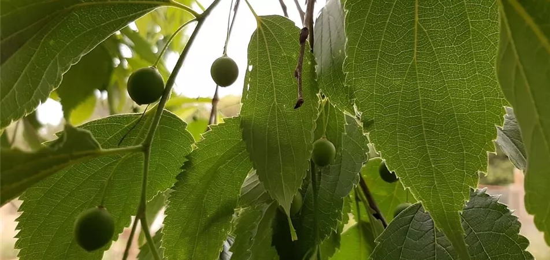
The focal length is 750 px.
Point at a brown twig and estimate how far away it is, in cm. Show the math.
Position in the image: (300, 66)
Opposite edges: (297, 108), (304, 27)
Size in the image = √((304 − 297)² + (108 − 27)²) = 81 px
Physical size ≈ 2.2 cm
Depth = focal length × physical size ÷ size in the image = 750 × 2.2 ÷ 81 = 20.4 cm
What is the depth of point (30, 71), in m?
0.19
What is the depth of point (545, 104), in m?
0.15
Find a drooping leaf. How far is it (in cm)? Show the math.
Position in the image: (277, 109)
Opposite edges: (273, 15), (287, 213)
Size in the image = √((287 − 273)² + (213 − 15)²) = 198 px
Physical size ≈ 5.5 cm
Depth = focal length × physical size ÷ size in the image = 750 × 5.5 ÷ 198 = 20.8 cm
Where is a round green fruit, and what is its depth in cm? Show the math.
Position in the image: (93, 228)
Opposite edges: (84, 248), (104, 207)
Size in the image = √((104 − 84)² + (248 − 207)²) = 46 px
Physical size ≈ 1.1 cm
Depth = focal length × physical size ÷ size in the image = 750 × 1.1 ÷ 46 = 17.9 cm
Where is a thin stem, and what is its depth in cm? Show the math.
Position in the image: (372, 201)
Opposite edges: (359, 176), (385, 227)
Size in the image = √((385 − 359)² + (227 − 176)²) = 57 px
Physical size ≈ 2.0 cm
Depth = focal length × physical size ÷ size in the image = 750 × 2.0 ÷ 57 = 26.3 cm
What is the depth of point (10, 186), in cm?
16.1
